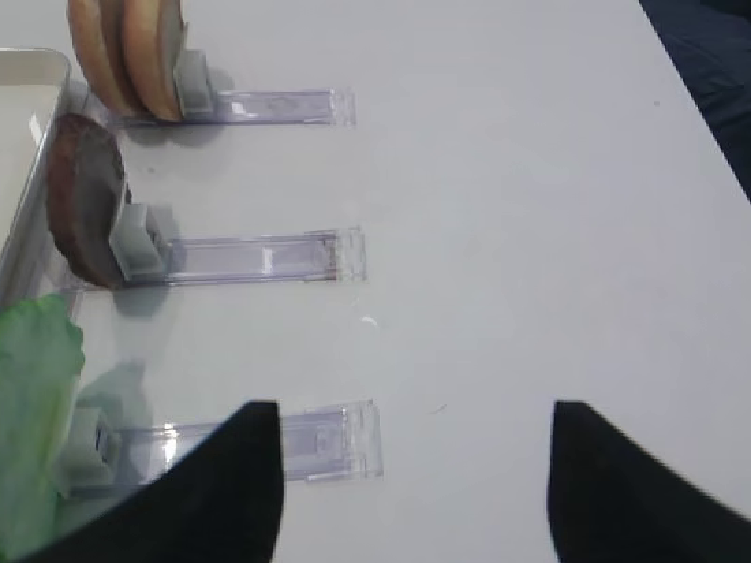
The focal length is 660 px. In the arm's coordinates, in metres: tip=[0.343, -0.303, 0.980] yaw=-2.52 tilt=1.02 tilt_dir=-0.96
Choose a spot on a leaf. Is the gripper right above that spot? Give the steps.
Leaf: at (25, 410)
Spot straight below the gripper: below the picture
Offset right in the picture: about -0.150 m
Offset up in the picture: about 0.073 m
Picture right, in the arm's axes = (cos(yaw), sin(yaw)) = (cos(-2.52), sin(-2.52)) = (-0.813, -0.582)
Picture up, in the arm's axes = (-sin(yaw), cos(yaw)) = (0.582, -0.813)
Move = offset right * picture right + offset up * picture up = -0.150 * (-0.813, -0.582) + 0.073 * (0.582, -0.813) = (0.164, 0.028) m
Goal = tip + move = (0.343, -0.303) + (0.164, 0.028) = (0.507, -0.275) m
Length of the move = sqrt(0.164^2 + 0.028^2) = 0.166 m
Lined up (within 0.02 m)? 0.166 >= 0.02, so no
